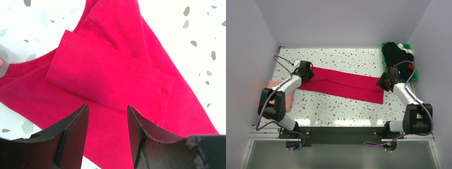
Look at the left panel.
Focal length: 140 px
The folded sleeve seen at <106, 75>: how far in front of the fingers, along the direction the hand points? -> about 6.3 cm
